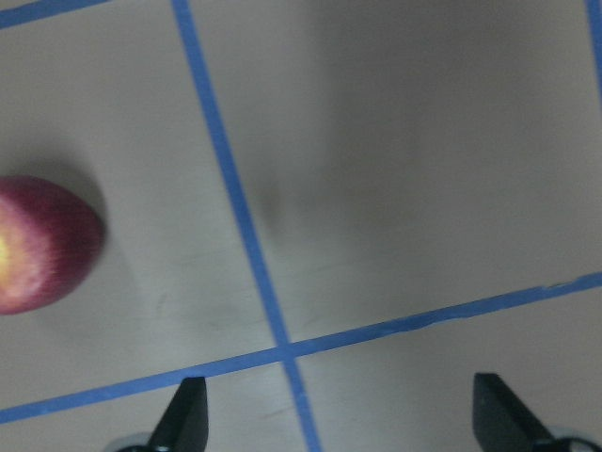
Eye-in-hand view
Taking depth into account, the spot at pixel (x=321, y=64) and the spot at pixel (x=425, y=115) are 71 millimetres apart.
The spot at pixel (x=272, y=260) lies at a distance from the spot at pixel (x=341, y=201) of about 58 millimetres.
The actual distance between the spot at pixel (x=309, y=339) and the spot at pixel (x=324, y=154) is close to 121 millimetres.
From the lens, the spot at pixel (x=324, y=154) is about 270 millimetres away.
Relative to the camera, the spot at pixel (x=309, y=339) sits at a depth of 289 millimetres.
Seen from the camera, the spot at pixel (x=344, y=213) lies at a depth of 276 millimetres.
